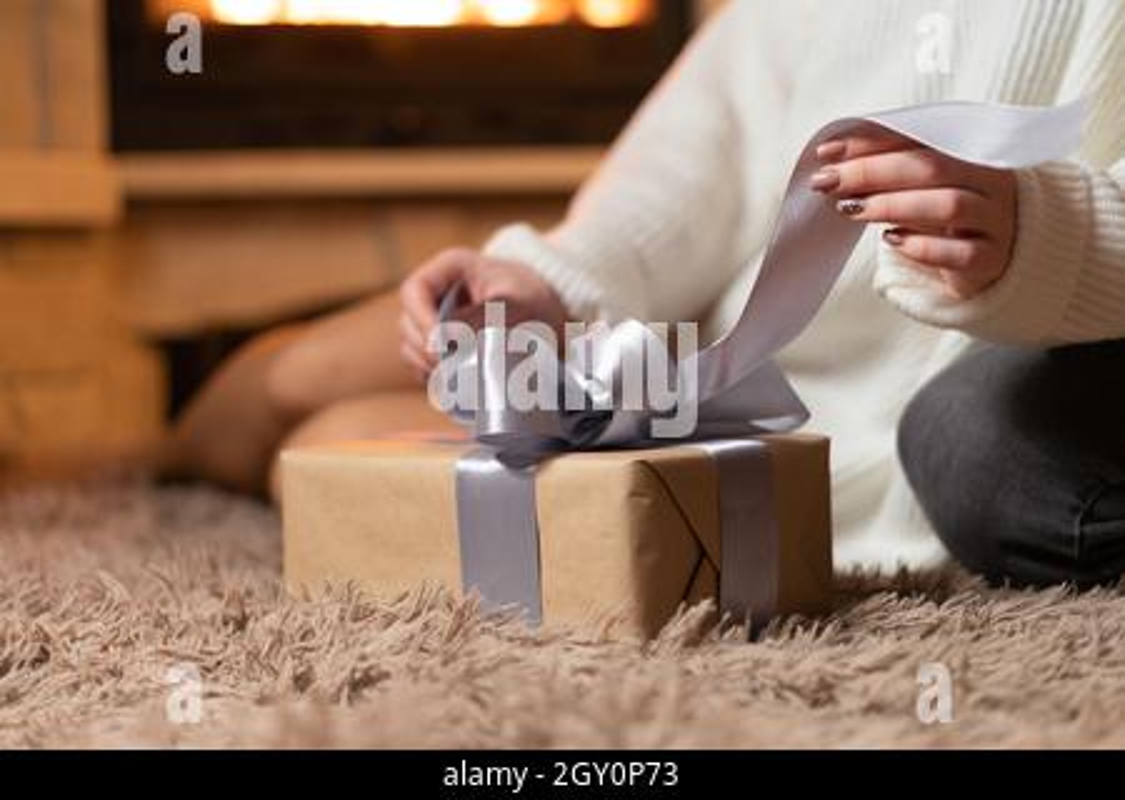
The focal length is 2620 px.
what is distance of the kraft paper gift box at (583, 526) to the camera
Give it in centimetres. Return JSON.

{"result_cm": 110.5}

